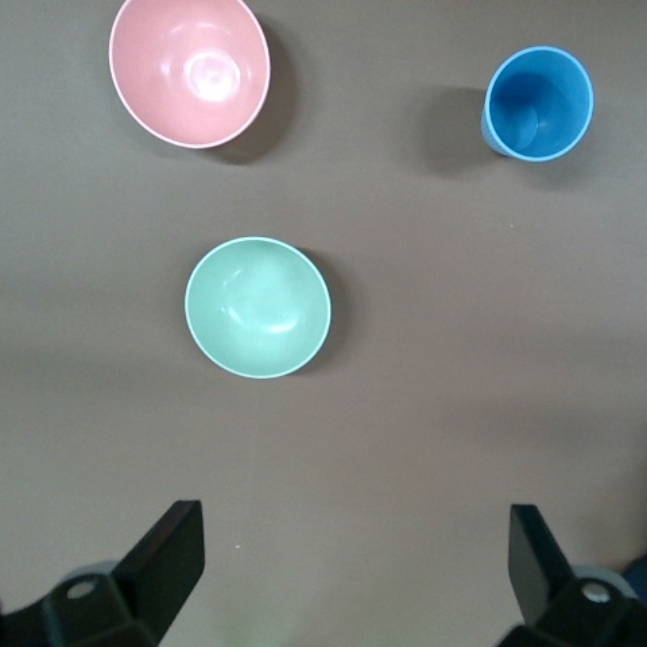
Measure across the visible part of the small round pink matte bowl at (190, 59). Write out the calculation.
Real size ≈ 13.1 cm
Opposite edges: (112, 74), (268, 74)
Apparent size = 268 - 112 = 156 px
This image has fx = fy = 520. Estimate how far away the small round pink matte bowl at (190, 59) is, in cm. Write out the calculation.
Distance = focal length × real size / apparent size = 520 × 13.1 / 156 = 43.7 cm
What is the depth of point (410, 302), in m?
0.544
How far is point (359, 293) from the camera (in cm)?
54.1
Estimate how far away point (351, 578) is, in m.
0.621
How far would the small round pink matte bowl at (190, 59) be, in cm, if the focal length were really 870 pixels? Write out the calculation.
Distance = focal length × real size / apparent size = 870 × 13.1 / 156 = 73.1 cm
